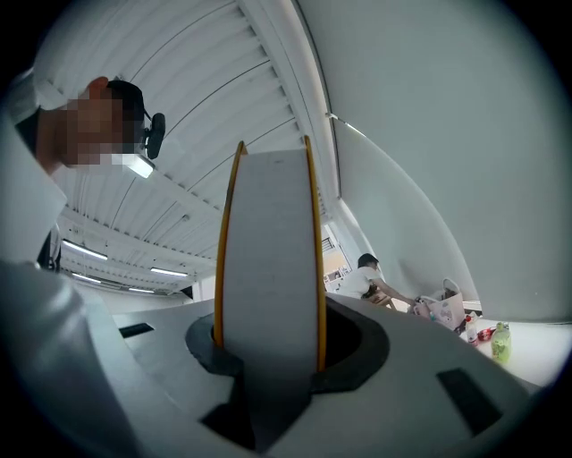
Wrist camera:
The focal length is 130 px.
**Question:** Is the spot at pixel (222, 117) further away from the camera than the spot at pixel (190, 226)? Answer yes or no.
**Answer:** No

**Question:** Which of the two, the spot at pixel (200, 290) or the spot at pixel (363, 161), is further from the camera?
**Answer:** That's the spot at pixel (200, 290).

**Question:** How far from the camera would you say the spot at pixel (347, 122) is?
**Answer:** Its depth is about 3.4 feet.

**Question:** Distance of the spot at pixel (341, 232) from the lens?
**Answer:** I'd say 10.3 feet.

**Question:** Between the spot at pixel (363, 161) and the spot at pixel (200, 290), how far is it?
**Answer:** ~19.7 feet

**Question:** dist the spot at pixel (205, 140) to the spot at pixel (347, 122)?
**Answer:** Approximately 5.0 feet.

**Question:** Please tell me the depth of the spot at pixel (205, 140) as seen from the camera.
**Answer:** Maybe 4.2 feet.

